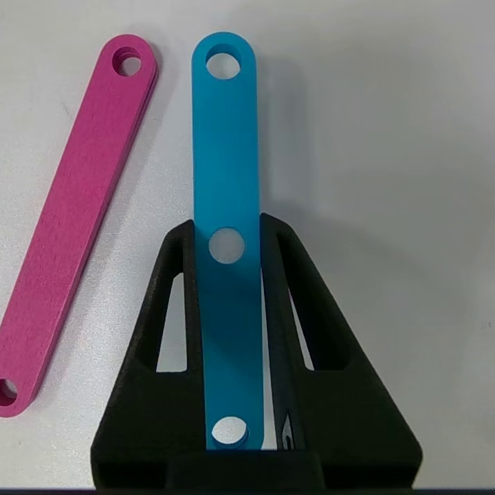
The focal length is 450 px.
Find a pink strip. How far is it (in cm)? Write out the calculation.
Location: (117, 93)
Opposite edges: (40, 215), (95, 236)
Apparent size = sqrt((95 - 40)^2 + (236 - 215)^2) = 59 px
Actual size: about 1.9 cm
Distance from the camera = focal length * actual size / apparent size = 450 * 1.9 / 59 = 14.5 cm
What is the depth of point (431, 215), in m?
0.14
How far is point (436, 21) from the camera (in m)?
0.13
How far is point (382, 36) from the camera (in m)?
0.14
